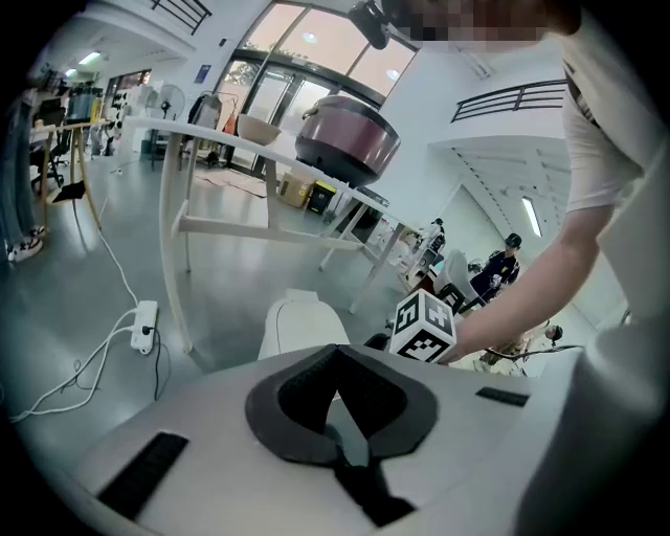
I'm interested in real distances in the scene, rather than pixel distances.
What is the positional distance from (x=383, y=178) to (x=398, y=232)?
8.618 feet

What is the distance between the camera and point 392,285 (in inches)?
78.09

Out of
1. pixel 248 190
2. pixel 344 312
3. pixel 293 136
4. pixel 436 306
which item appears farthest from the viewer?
pixel 293 136

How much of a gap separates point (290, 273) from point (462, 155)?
4.098 metres

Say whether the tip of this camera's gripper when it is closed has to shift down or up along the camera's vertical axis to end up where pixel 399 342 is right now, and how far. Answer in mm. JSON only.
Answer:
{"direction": "down", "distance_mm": 42}

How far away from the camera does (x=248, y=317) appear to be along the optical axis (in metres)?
0.737

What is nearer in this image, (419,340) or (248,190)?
(419,340)

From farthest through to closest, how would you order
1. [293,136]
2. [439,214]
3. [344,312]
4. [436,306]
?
[439,214]
[293,136]
[344,312]
[436,306]

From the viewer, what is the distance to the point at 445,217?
3.356m

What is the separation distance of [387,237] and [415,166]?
5.336 feet

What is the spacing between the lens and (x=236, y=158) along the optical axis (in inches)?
107.78

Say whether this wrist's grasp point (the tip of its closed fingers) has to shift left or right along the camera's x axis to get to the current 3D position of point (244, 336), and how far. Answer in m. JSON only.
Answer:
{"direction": "left", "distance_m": 0.438}

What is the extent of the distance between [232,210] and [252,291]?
1.234 meters

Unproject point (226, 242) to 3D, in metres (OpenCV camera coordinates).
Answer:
(-0.852, -0.199, 1.083)

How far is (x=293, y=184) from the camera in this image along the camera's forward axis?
2.404 meters

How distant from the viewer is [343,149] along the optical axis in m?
0.353

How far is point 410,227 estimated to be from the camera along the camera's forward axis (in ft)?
2.229

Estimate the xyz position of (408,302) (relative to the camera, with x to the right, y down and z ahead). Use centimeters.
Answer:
(11.0, 5.2, 22.5)

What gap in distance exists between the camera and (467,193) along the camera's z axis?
3025 mm

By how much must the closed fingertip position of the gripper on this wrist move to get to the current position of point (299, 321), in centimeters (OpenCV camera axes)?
(-10.2, 8.8, 28.6)

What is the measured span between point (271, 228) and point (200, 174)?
2.768 metres

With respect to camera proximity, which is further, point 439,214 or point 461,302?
point 439,214

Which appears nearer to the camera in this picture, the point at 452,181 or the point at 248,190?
the point at 248,190

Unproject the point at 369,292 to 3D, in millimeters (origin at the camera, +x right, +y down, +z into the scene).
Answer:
(328, 248, 1547)

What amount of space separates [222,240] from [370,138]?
1.228 metres

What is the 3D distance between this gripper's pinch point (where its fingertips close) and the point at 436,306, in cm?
16.1

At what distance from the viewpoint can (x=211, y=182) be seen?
6.178 feet
